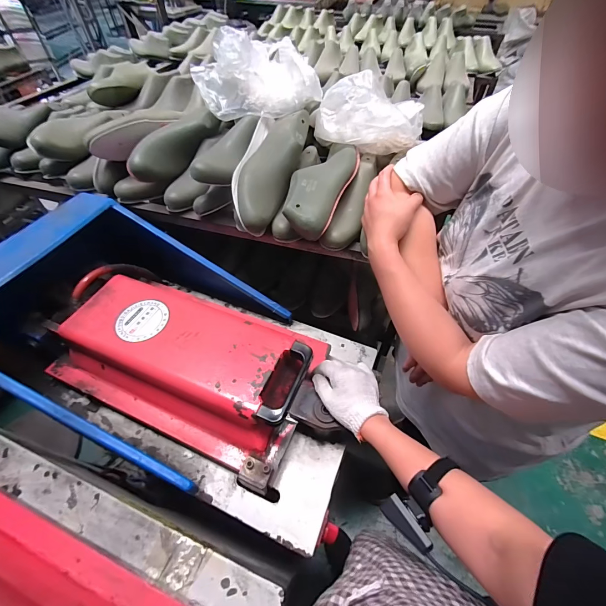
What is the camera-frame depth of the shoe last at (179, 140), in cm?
70.0
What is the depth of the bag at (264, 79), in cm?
66.1
